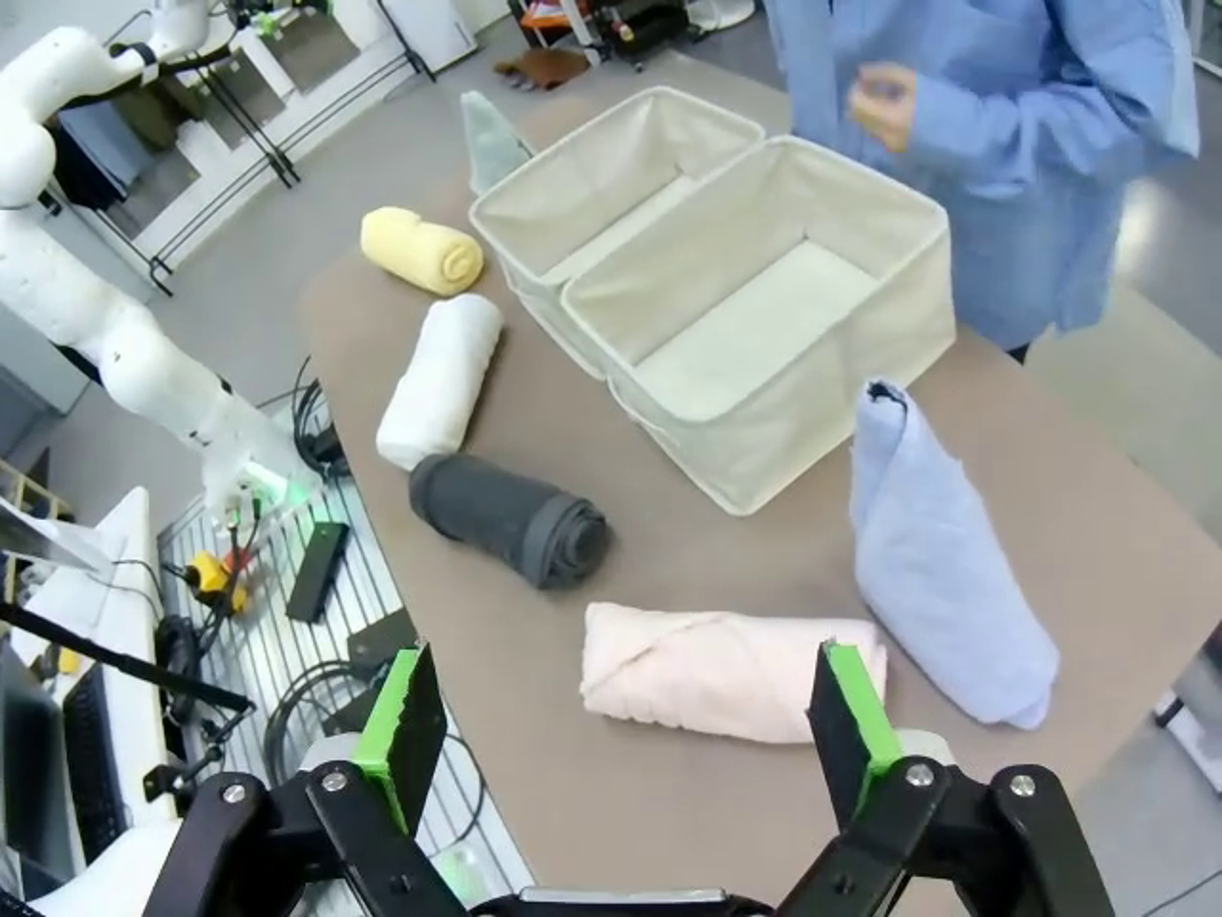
If your eyes travel down the frame, which of the dark grey roll at (548,533) or the pink terry roll at (722,673) is the final one they meet? the pink terry roll
If the two vertical halves of the frame changed places, would the blue towel at (936,577) be found to the left of the centre line? yes
